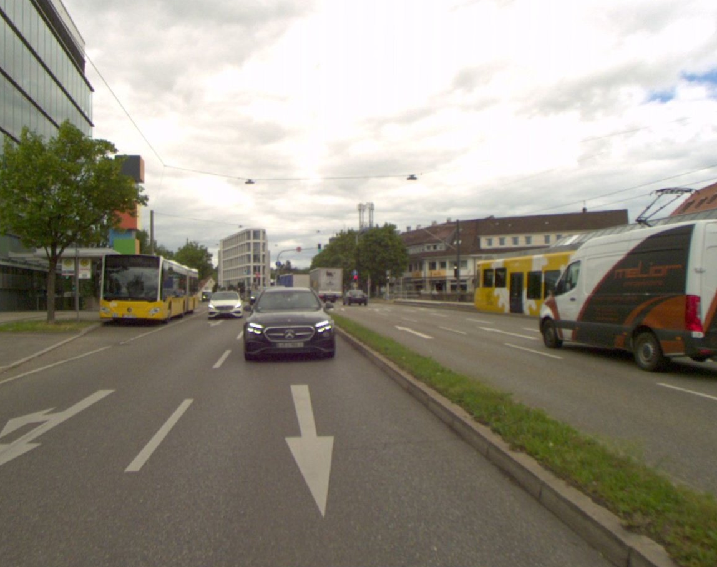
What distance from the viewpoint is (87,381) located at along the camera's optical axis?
32.5ft

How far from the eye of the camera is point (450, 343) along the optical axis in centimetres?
1598

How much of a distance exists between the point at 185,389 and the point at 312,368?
2.90 m

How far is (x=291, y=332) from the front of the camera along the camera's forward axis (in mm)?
10964

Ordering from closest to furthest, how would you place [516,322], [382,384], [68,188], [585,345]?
[382,384] → [585,345] → [68,188] → [516,322]

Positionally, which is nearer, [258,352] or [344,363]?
[258,352]

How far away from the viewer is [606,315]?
11.9m

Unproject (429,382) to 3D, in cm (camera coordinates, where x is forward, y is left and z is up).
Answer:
(839, -95, -143)

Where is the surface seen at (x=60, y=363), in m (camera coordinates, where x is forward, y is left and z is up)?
(12.29, 6.92, -1.82)

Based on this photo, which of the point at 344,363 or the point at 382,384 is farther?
the point at 344,363

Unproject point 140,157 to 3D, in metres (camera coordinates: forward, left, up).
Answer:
(43.38, 17.58, 9.98)

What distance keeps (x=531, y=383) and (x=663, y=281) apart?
2.91m

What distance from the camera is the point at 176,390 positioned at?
355 inches

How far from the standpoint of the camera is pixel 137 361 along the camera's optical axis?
1253cm

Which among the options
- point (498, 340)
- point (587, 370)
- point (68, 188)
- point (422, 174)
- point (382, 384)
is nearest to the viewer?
point (382, 384)

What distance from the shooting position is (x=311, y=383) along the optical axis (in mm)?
9404

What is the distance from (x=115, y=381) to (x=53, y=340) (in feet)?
26.9

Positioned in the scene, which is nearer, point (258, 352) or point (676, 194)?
point (258, 352)

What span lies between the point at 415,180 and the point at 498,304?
931 centimetres

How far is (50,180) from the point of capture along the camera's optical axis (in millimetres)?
18170

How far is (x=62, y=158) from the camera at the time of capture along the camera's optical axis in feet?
66.6

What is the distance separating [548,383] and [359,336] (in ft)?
20.4

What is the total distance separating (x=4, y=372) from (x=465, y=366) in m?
9.13
